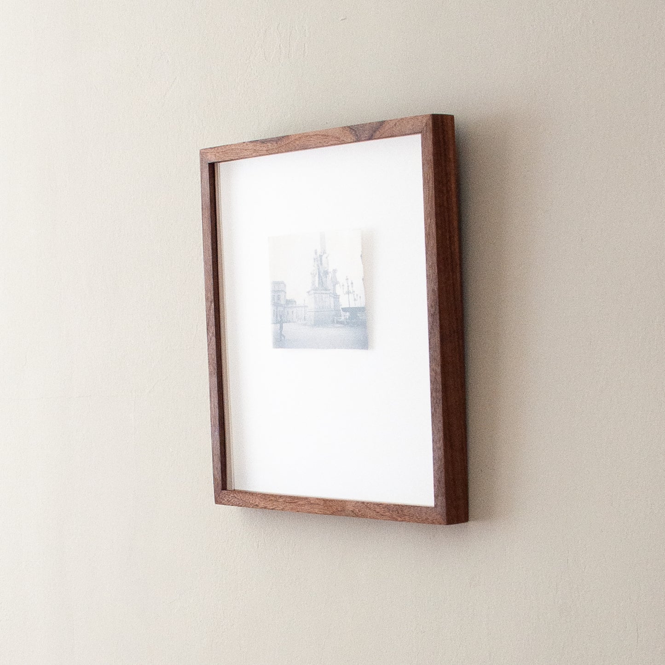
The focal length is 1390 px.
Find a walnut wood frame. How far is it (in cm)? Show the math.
Position in the image: (436, 320)
Endpoints: (360, 124), (376, 517)
Apparent size = sqrt((376 - 360)^2 + (517 - 124)^2) = 393 px
Physical size ≈ 26.8 cm
Distance from the camera = focal length * physical size / apparent size = 1390 * 26.8 / 393 = 94.8 cm
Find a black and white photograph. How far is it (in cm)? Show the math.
Position in the image: (317, 291)
Endpoints: (313, 233), (321, 348)
Apparent size = sqrt((321 - 313)^2 + (348 - 233)^2) = 115 px
Physical size ≈ 8.4 cm
Distance from the camera = focal length * physical size / apparent size = 1390 * 8.4 / 115 = 101.5 cm
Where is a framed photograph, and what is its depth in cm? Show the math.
Position in the image: (337, 320)
Endpoints: (327, 131), (347, 513)
Apparent size = sqrt((347 - 327)^2 + (513 - 131)^2) = 383 px
Physical size ≈ 27.6 cm
Distance from the camera = focal length * physical size / apparent size = 1390 * 27.6 / 383 = 100.2 cm
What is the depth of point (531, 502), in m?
0.928
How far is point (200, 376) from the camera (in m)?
1.111
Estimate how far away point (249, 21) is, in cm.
106.8
